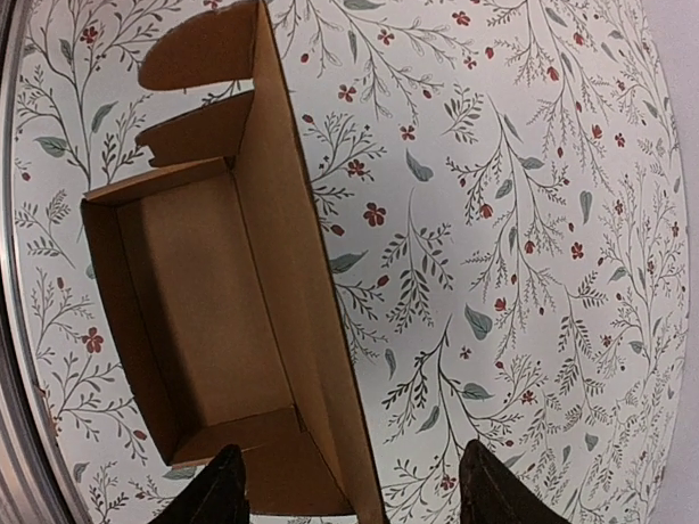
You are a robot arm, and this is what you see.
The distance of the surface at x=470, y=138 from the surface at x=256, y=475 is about 279 mm.
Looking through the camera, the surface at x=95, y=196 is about 188 mm away.
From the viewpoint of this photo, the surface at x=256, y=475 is 173 mm away.
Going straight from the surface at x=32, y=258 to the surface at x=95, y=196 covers 104 mm.
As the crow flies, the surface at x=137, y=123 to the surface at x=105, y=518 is 328 mm.
